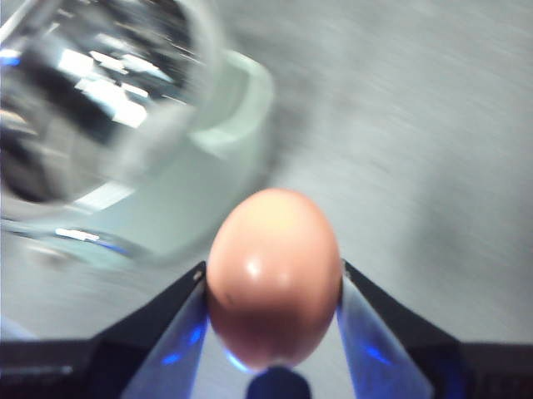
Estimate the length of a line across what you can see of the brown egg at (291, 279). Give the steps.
Physical size ≈ 4.0 cm
Edges: (206, 279), (341, 279)
Size in the image = 341 - 206 = 135 px
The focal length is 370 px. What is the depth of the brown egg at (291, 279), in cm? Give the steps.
Depth = focal length · physical size / size in the image = 370 · 4.0 / 135 = 11.0 cm
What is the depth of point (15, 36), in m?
0.333
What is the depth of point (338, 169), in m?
0.349
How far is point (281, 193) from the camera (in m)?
0.121
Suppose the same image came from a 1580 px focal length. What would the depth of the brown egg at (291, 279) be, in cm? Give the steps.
Depth = focal length · physical size / size in the image = 1580 · 4.0 / 135 = 46.8 cm
